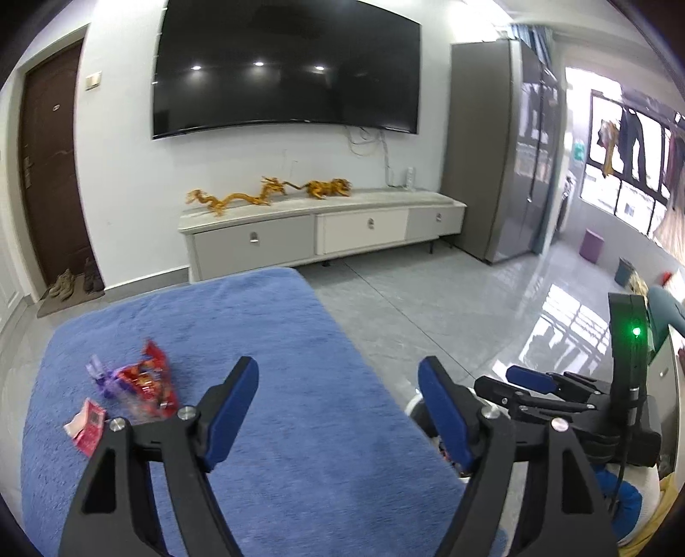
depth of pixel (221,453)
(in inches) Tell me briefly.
About 2.6 inches.

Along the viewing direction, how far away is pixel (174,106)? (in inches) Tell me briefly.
31.6 inches.

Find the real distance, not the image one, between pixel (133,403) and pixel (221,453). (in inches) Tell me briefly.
About 10.8 inches, straight-line.

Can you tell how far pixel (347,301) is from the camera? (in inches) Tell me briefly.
Roughly 50.3 inches from the viewpoint.

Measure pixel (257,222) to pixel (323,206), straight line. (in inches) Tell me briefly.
About 13.2 inches apart.

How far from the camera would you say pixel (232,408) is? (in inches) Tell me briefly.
3.2 inches or so.

